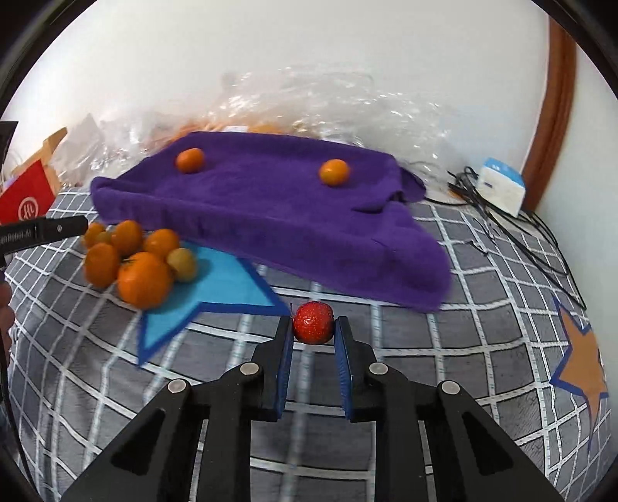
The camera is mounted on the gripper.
Please determine whether the spot at pixel (464, 103) is closer to the camera than the purple towel at pixel (270, 209).
Answer:
nope
camera to the white box at pixel (500, 185) distance pls
In mm, please. No need to be exact.
Answer:
283
farther from camera: the spot at pixel (404, 279) than the red strawberry at pixel (313, 323)?
Answer:
yep
